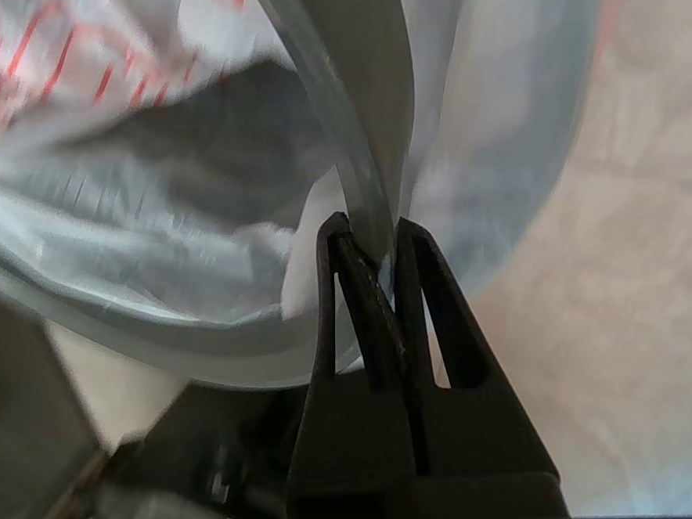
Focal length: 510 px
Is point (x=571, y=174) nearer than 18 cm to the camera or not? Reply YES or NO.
NO

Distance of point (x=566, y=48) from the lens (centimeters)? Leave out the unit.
33.8

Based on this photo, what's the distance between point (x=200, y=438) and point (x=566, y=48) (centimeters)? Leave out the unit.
46.9

